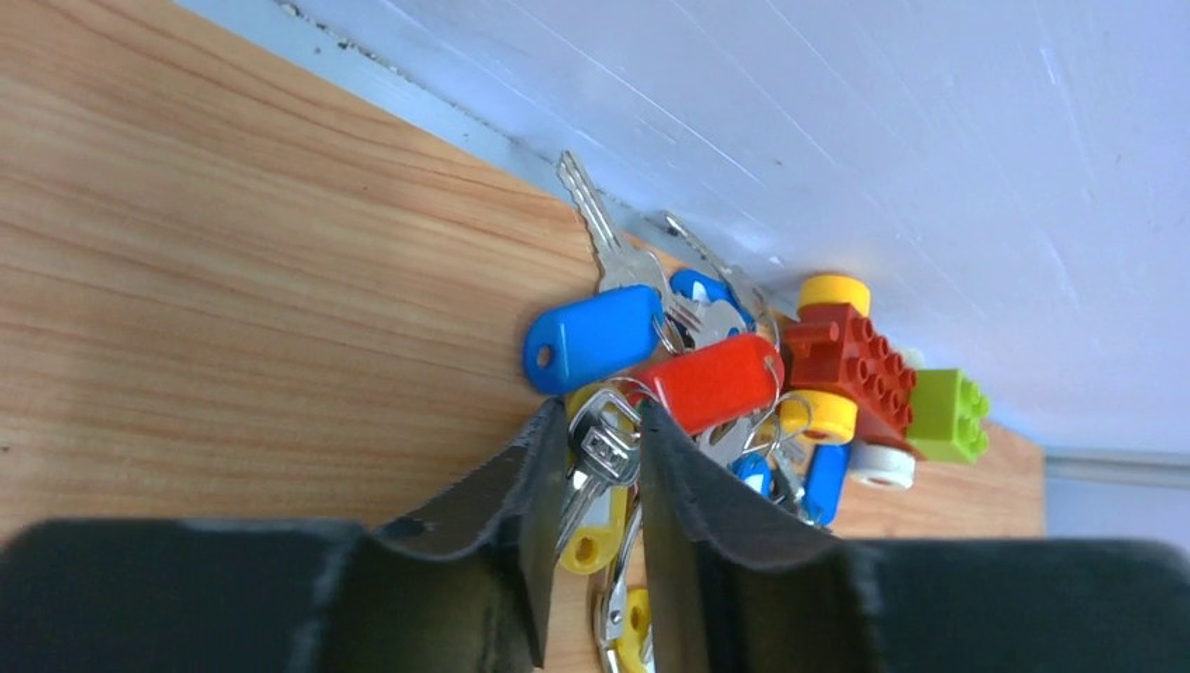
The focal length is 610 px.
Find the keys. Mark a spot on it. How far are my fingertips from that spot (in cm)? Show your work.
Where the fingertips would meet: at (600, 413), depth ≈ 14.9 cm
Keys: at (716, 383), depth ≈ 15.9 cm
Ahead = object depth - fingertip depth = 15.9 - 14.9 = 1.0 cm
Right of the fingertips ≈ 3.0 cm
Down from the fingertips ≈ -0.7 cm
Total distance = √(ahead² + right² + down²) = √(1.0² + 3.0² + (-0.7)²) = 3.2 cm
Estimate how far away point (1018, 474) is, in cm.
50.7
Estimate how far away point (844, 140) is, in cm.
14.4
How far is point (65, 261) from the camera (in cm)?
8.6
